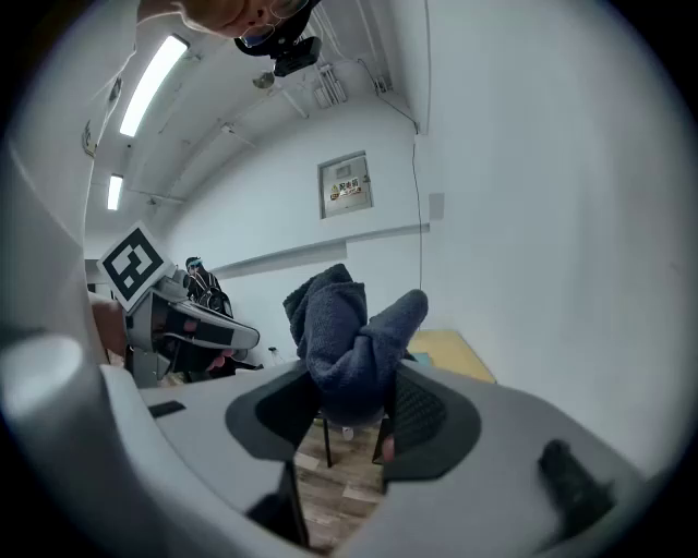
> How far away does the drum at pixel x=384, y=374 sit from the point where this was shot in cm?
Not in view.
> Is point x=370, y=391 located more distant from the camera compared to point x=477, y=262? Answer yes or no.
No.
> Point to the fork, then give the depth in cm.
Can't see any fork.
